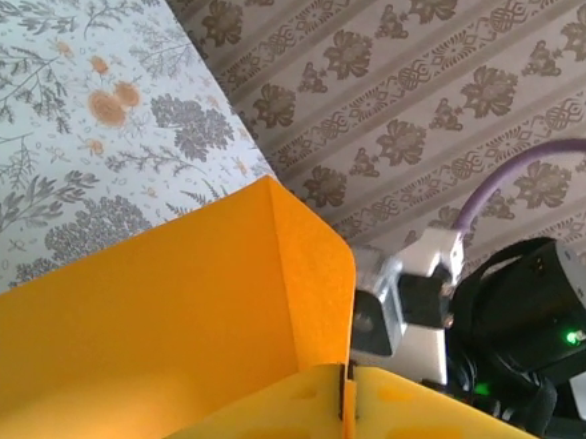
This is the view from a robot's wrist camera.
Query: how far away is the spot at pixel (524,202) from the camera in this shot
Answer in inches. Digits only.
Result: 25.5
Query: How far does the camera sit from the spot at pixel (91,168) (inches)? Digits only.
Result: 19.0
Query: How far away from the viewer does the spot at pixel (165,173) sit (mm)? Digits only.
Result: 556
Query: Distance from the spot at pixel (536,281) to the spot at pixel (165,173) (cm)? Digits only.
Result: 40.3
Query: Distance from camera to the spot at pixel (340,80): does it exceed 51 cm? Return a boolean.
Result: True
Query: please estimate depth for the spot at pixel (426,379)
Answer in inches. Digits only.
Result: 9.9
